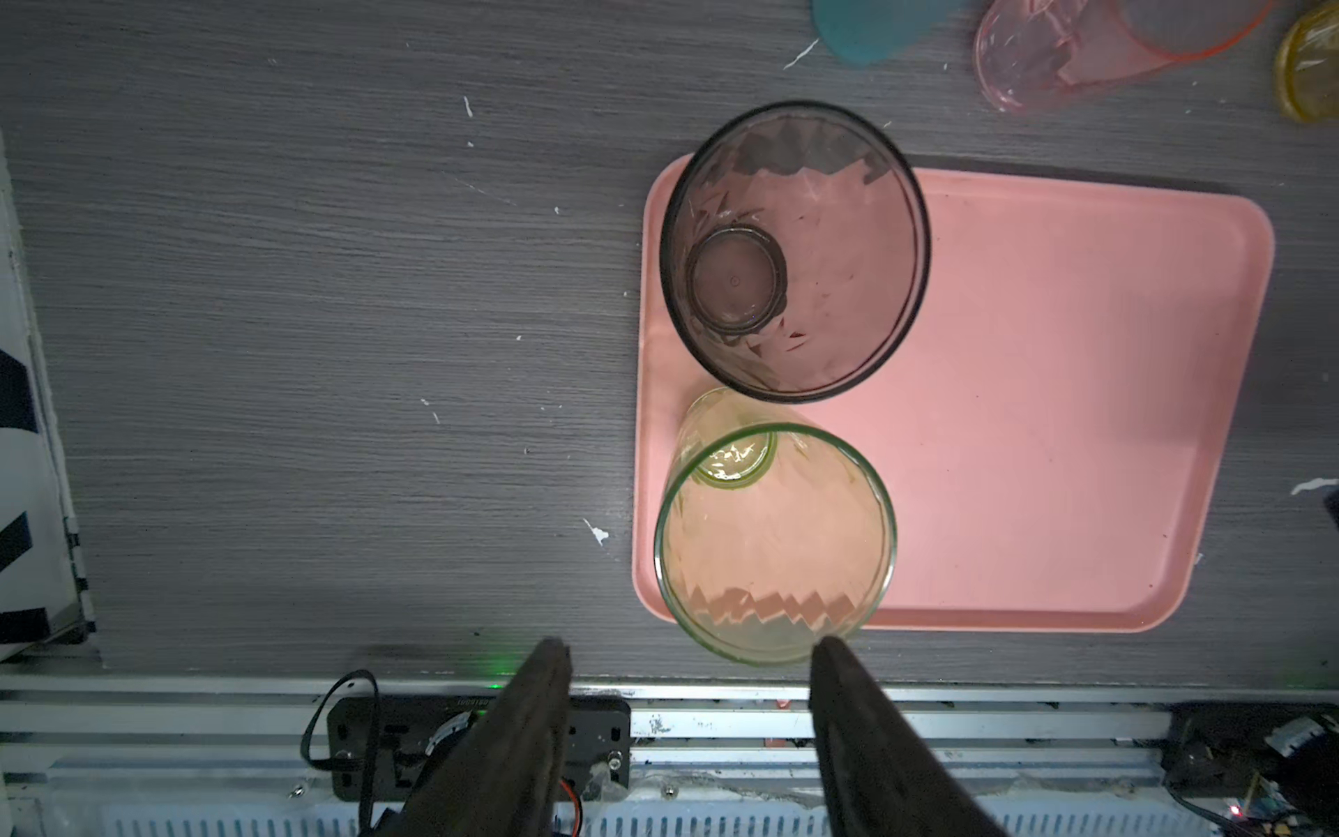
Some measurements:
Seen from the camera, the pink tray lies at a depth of 12 inches.
